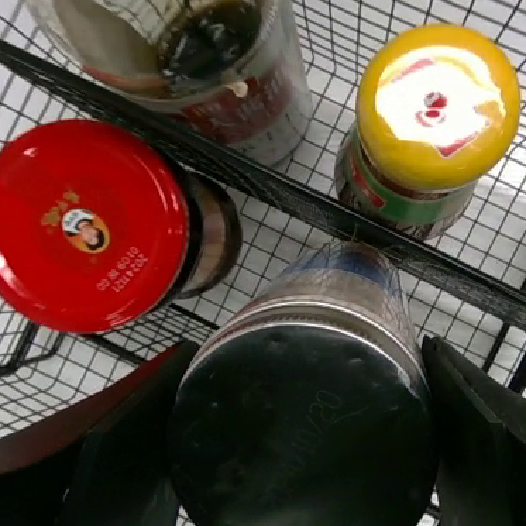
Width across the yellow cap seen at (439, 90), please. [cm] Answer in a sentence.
The physical width of the yellow cap seen at (439, 90) comes out to 3.1 centimeters.
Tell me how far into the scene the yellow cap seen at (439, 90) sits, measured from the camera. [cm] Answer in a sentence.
The distance from the camera to the yellow cap seen at (439, 90) is 10.5 centimeters.
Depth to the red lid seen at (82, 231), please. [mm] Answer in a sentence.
From where the picture was taken, the red lid seen at (82, 231) is about 166 millimeters away.
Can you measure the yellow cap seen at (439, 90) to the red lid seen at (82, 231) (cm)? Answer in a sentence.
The estimated distance from the red lid seen at (82, 231) to the yellow cap seen at (439, 90) is 11.5 centimeters.
